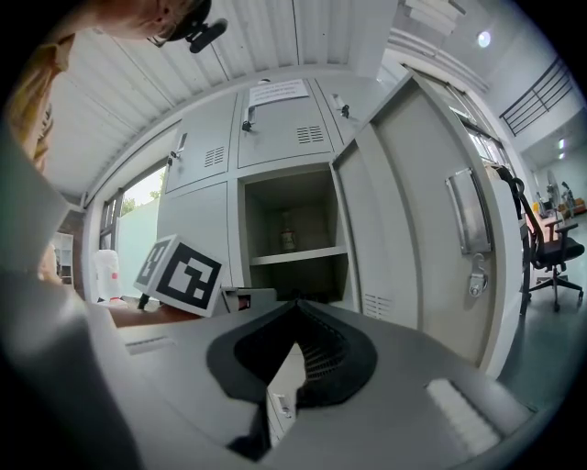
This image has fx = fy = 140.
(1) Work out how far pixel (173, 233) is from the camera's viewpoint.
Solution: Estimated at 329 mm.
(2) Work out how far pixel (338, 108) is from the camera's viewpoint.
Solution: Estimated at 323 mm.
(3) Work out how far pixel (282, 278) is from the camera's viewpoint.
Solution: Estimated at 660 mm.
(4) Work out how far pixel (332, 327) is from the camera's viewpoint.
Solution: Estimated at 65 mm.
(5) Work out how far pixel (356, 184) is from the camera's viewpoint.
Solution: Estimated at 253 mm.
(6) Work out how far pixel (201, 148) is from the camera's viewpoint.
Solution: Estimated at 360 mm.
